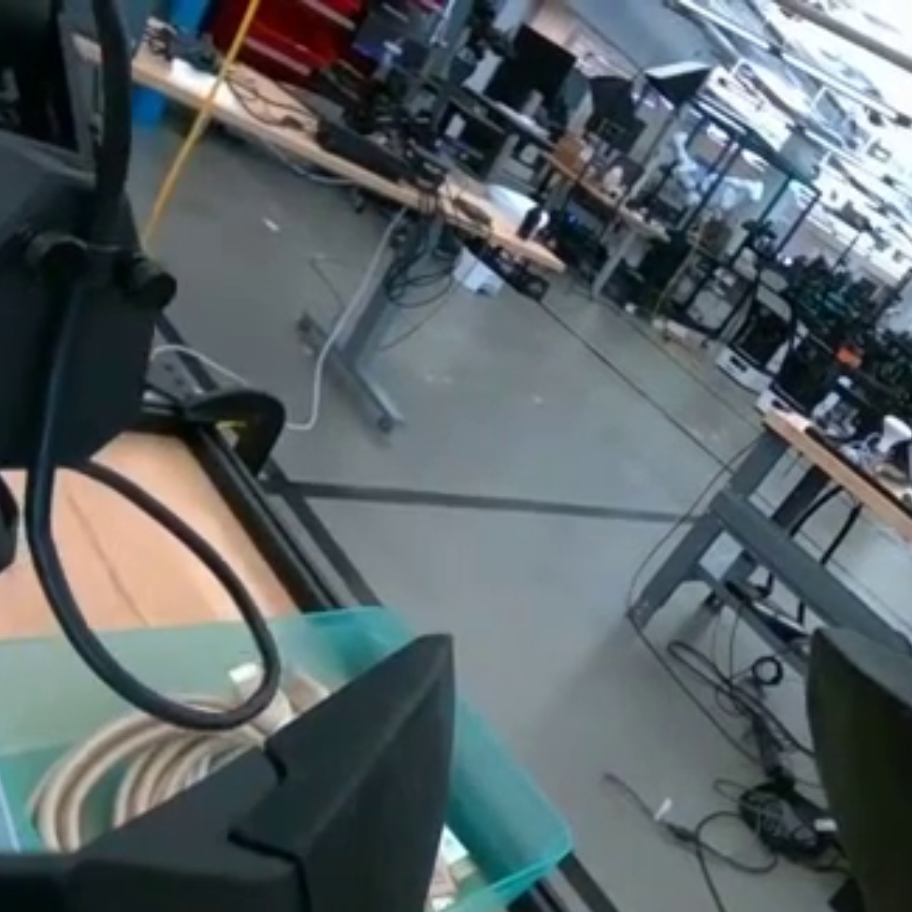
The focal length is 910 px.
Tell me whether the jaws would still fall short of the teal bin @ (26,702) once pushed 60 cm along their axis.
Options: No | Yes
No
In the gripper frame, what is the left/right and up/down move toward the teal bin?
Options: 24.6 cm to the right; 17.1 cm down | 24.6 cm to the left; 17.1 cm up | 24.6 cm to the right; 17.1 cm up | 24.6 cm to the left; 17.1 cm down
24.6 cm to the left; 17.1 cm down
